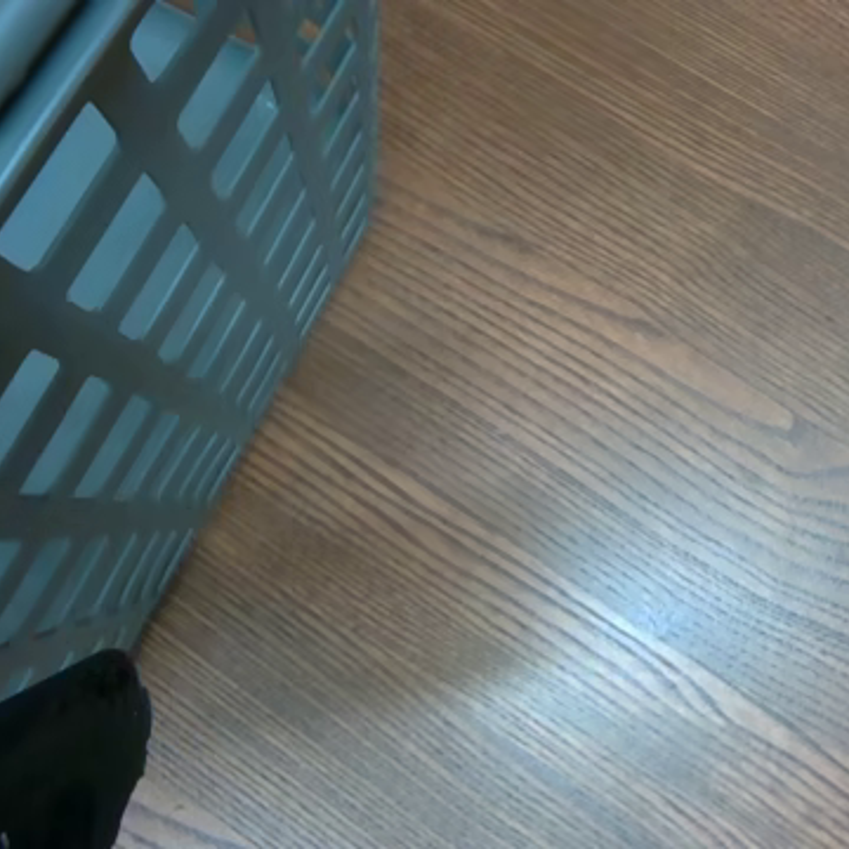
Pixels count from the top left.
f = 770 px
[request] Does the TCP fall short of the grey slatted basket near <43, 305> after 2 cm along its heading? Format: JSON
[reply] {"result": true}
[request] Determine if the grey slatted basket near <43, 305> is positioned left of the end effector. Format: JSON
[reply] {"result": true}
